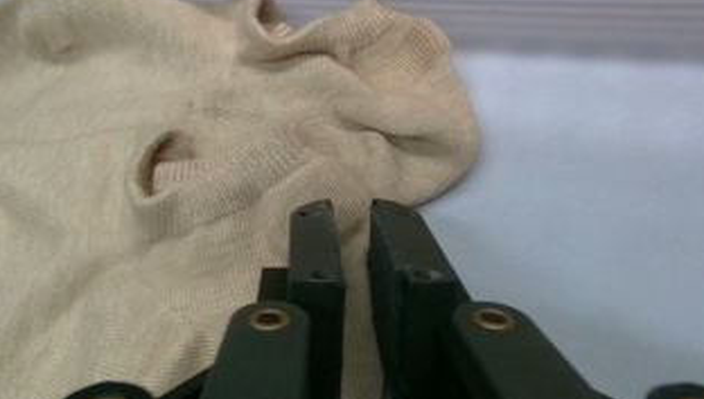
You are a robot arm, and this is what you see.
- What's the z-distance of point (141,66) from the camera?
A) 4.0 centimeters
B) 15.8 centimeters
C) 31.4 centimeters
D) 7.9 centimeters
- B
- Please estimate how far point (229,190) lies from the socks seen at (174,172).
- 2.2 centimeters
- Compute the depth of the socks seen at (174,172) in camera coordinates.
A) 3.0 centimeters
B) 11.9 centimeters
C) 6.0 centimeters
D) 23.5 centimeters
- B
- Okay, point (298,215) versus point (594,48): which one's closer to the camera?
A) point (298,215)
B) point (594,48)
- A
